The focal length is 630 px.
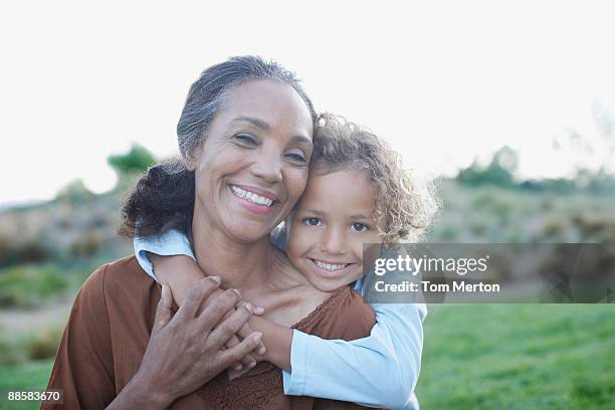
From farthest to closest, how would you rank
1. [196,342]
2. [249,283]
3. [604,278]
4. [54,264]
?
1. [54,264]
2. [604,278]
3. [249,283]
4. [196,342]

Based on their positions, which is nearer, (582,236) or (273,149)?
(273,149)

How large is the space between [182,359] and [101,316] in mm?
422

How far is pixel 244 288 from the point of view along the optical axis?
267 centimetres

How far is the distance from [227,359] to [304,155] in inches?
34.1

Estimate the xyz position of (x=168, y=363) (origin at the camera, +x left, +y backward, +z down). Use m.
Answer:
(0.50, -2.25, 0.56)

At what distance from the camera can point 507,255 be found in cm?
1276

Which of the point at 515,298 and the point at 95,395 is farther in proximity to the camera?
the point at 515,298

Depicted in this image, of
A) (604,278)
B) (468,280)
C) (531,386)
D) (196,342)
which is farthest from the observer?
(604,278)

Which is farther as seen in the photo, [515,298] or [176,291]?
[515,298]

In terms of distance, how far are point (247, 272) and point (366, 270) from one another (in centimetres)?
52

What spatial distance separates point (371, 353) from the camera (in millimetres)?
2381

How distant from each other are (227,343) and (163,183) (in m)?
0.83

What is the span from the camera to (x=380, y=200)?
2781 millimetres

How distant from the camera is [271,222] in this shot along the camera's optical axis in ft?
8.30

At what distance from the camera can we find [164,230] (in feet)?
8.74

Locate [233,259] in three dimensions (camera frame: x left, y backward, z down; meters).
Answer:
(0.31, -2.64, 0.23)

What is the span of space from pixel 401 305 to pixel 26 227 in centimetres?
1280

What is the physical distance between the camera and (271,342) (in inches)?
92.9

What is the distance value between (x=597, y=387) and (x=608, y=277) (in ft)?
18.9

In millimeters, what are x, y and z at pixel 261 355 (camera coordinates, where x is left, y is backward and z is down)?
(170, -2340, 557)

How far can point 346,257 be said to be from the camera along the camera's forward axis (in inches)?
108

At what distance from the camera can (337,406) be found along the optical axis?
2.41m
